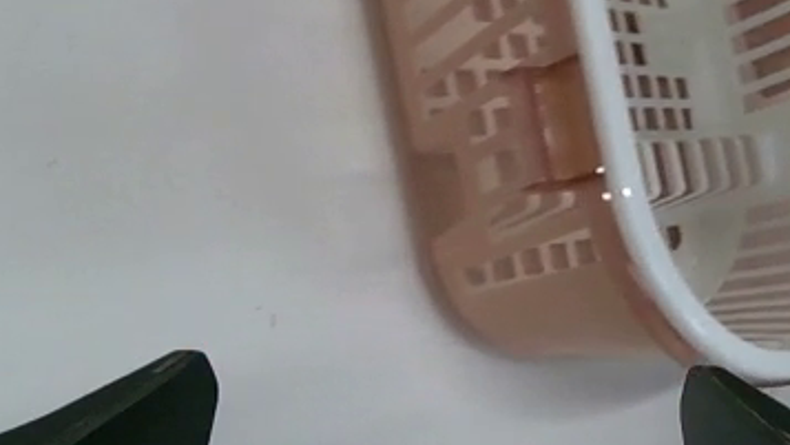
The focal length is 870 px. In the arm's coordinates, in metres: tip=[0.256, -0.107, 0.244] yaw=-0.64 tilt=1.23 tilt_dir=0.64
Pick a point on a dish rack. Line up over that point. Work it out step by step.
Dish rack: pixel (563, 94)
Spot straight below the gripper: (73, 438)
Offset right in the picture ≈ 0.115 m
Offset up in the picture ≈ 0.120 m
Picture right, in the arm's axes = (cos(yaw), sin(yaw)) = (cos(-0.64), sin(-0.64)) = (0.802, -0.597)
Picture up, in the arm's axes = (-sin(yaw), cos(yaw)) = (0.597, 0.802)
Move = offset right · picture right + offset up · picture up = 0.115 · (0.802, -0.597) + 0.120 · (0.597, 0.802) = (0.164, 0.028) m
Goal = tip + move = (0.256, -0.107) + (0.164, 0.028) = (0.420, -0.079) m
Length of the move = √(0.164² + 0.028²) = 0.166 m
Already lined up (within 0.02 m)? 0.166 ≥ 0.02, so no
